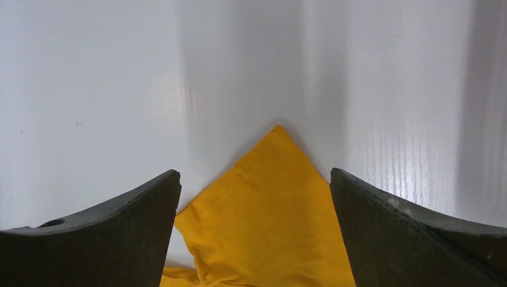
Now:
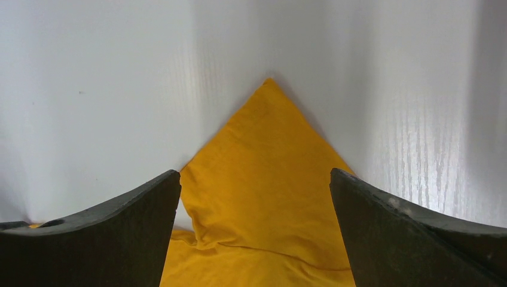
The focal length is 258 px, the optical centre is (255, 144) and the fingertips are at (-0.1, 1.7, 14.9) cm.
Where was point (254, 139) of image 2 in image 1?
[261, 181]
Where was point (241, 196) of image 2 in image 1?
[246, 235]
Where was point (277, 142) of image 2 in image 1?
[284, 184]
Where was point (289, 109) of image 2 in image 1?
[296, 154]
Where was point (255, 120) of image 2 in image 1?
[263, 163]
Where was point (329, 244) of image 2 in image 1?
[332, 283]
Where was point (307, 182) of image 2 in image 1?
[312, 223]
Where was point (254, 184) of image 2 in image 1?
[260, 224]
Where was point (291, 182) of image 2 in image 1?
[296, 222]
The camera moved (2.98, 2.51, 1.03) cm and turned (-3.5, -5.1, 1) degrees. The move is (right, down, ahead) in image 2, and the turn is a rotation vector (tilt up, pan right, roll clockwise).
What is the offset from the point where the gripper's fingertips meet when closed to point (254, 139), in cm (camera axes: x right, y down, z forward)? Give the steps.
Match in image 1: (261, 181)
Lens distortion: small
With the camera's turn undone = (261, 181) rotated by (3.5, 5.1, -1) degrees = (284, 165)
Parallax in x = 284 - 254 = 30 px
Pixels from centre = 284 - 255 = 29 px
Depth = (focal length · move right - pixels from centre · move ahead) / parallax = (258 · 2.98 - 29 · 1.03) / 30 = (768.84 - 29.87) / 30 = 738.97 / 30 = 24.6 cm
Right of the camera = (x - centre x) · depth / focal length = (254 - 255) · 24.6 / 258 = -0.1 cm
Down from the camera = (y - centre y) · depth / focal length = (139 - 144) · 24.6 / 258 = -0.5 cm
From the fingertips = (right, down, depth) - fingertips = (-0.1, -0.5, 24.6) - (-0.1, 1.7, 14.9) = (0.0, -2.2, 9.7) cm
Is that point where the fingertips would close? no
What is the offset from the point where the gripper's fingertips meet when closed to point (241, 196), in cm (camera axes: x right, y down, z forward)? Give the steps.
Match in image 1: (246, 235)
Lens distortion: small
With the camera's turn undone = (246, 235) rotated by (3.5, 5.1, -1) degrees = (270, 218)
Parallax in x = 270 - 241 = 29 px
Pixels from centre = 270 - 255 = 15 px
Depth = (focal length · move right - pixels from centre · move ahead) / parallax = (258 · 2.98 - 15 · 1.03) / 29 = (768.84 - 15.45) / 29 = 753.39 / 29 = 26.0 cm
Right of the camera = (x - centre x) · depth / focal length = (241 - 255) · 26.0 / 258 = -1.4 cm
Down from the camera = (y - centre y) · depth / focal length = (196 - 144) · 26.0 / 258 = 5.2 cm
From the fingertips = (right, down, depth) - fingertips = (-1.4, 5.2, 26.0) - (-0.1, 1.7, 14.9) = (-1.3, 3.5, 11.1) cm
Is that point where the fingertips would close? no
